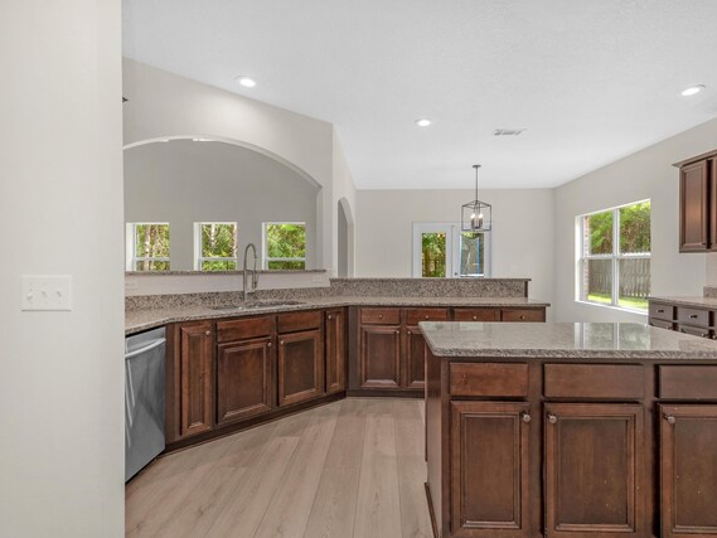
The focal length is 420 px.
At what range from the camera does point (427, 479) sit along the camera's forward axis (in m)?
2.23

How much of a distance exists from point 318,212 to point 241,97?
1.29 meters

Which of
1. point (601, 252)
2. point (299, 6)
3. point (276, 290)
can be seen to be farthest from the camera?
point (601, 252)

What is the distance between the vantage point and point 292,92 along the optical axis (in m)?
3.67

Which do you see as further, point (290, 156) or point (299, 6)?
point (290, 156)

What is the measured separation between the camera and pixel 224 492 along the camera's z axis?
2.21 metres

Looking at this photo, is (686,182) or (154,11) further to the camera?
(686,182)

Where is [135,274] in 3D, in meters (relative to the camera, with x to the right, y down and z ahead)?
(-1.59, 0.04, 3.06)

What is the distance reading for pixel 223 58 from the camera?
309cm

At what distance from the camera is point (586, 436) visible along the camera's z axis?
1.58 metres

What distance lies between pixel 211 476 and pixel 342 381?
1.50m

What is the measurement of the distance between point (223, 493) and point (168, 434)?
0.65 m

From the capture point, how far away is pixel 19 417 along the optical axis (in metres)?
1.48

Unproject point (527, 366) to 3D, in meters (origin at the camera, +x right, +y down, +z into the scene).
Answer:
(0.65, 0.37, 1.61)

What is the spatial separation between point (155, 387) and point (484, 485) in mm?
1880

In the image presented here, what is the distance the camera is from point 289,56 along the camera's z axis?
303cm

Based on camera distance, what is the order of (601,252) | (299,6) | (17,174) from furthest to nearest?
1. (601,252)
2. (299,6)
3. (17,174)

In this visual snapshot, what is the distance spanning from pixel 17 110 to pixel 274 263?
19.1ft

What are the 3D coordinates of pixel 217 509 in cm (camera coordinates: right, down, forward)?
(-68, 116, 206)

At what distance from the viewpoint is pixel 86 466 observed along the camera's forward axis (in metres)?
1.54

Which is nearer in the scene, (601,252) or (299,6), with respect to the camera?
(299,6)

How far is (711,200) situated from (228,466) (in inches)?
174

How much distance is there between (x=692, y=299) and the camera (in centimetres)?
378
